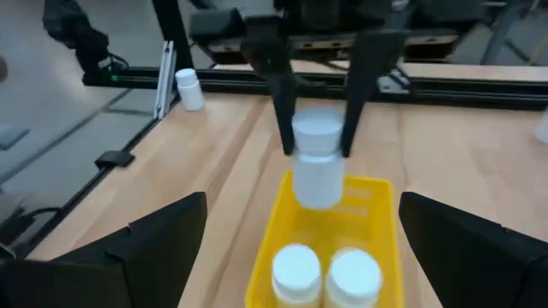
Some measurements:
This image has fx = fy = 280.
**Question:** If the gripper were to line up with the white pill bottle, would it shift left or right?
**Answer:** The white pill bottle? right.

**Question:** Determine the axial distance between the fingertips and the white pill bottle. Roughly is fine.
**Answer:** 72 mm.

